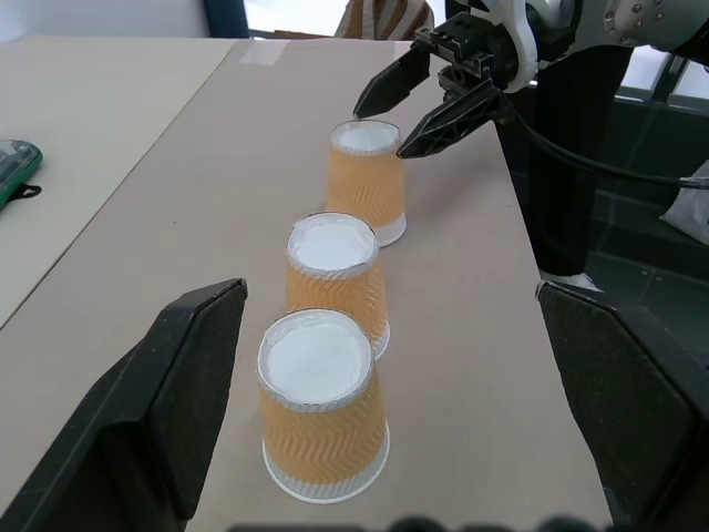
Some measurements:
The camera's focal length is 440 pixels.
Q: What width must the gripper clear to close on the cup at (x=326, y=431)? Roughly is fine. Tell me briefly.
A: Maybe 2 inches.
